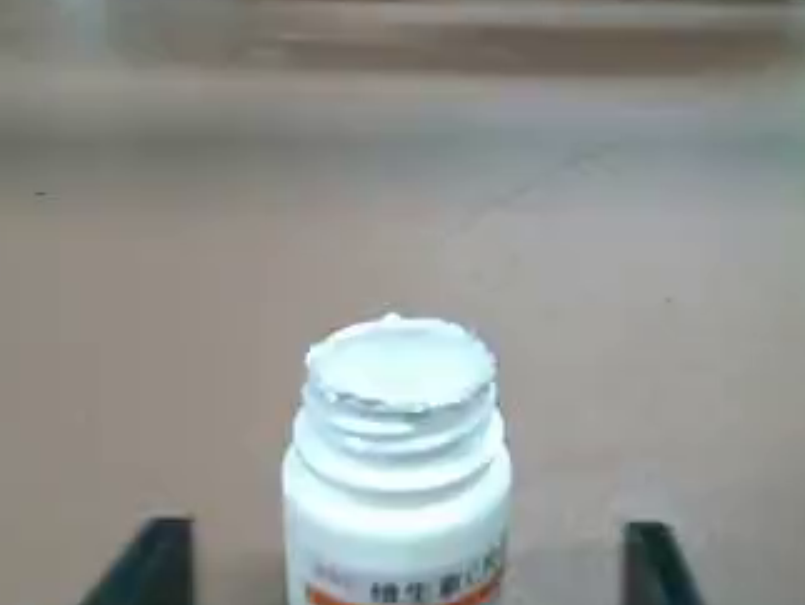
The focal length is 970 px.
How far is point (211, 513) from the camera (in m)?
0.193
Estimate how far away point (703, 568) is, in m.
0.182
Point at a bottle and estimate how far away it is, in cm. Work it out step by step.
Position in the image: (396, 471)
Edge pixels: (286, 530), (506, 530)
Size in the image = 506 - 286 = 220 px
Actual size ~ 3.1 cm
Distance = focal length * actual size / size in the image = 970 * 3.1 / 220 = 13.7 cm
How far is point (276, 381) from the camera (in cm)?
24.1
